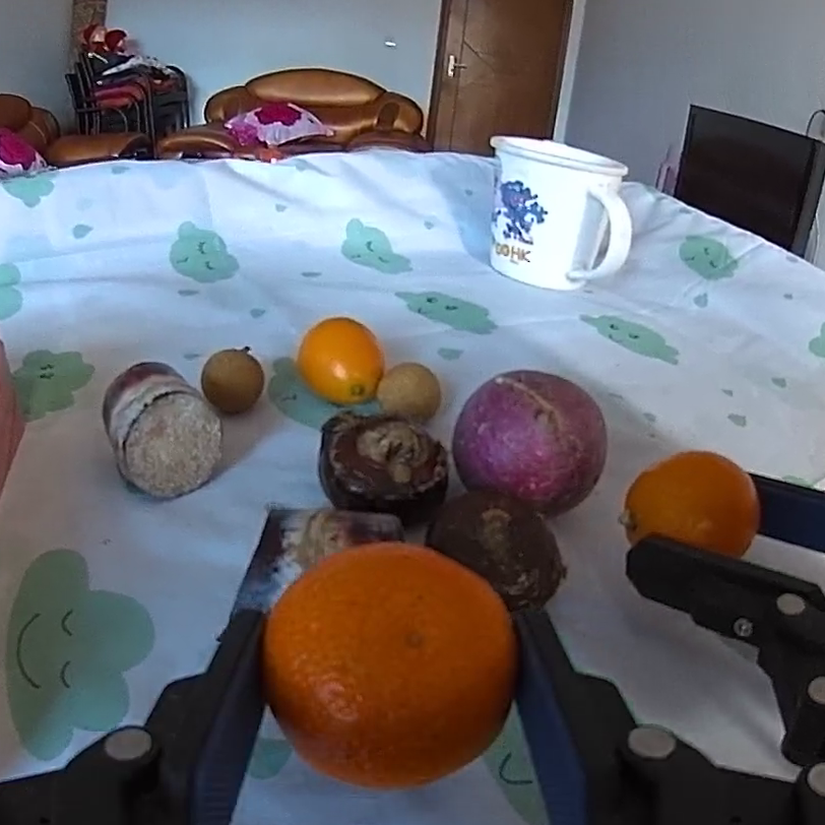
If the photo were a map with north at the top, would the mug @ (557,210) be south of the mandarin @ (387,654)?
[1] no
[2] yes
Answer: [1] no
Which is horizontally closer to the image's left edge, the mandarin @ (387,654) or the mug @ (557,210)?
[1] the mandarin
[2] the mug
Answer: [1] the mandarin
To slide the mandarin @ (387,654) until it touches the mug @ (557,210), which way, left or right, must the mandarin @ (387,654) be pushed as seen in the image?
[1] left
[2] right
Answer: [2] right
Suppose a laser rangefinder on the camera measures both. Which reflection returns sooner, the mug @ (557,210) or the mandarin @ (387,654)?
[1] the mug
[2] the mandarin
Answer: [2] the mandarin
